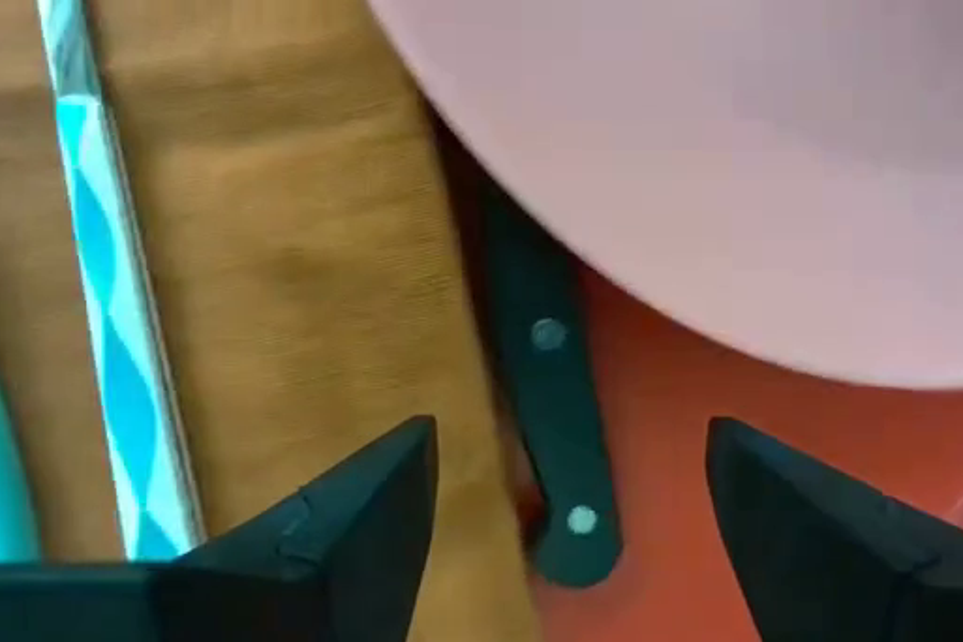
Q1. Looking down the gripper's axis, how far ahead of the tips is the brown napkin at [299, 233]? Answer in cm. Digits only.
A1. 1.0

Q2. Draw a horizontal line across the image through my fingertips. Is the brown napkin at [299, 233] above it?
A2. yes

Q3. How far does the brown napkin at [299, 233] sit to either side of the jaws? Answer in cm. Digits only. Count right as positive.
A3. -5.0

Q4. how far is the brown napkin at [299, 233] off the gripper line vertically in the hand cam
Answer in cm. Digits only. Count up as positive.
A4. +3.7

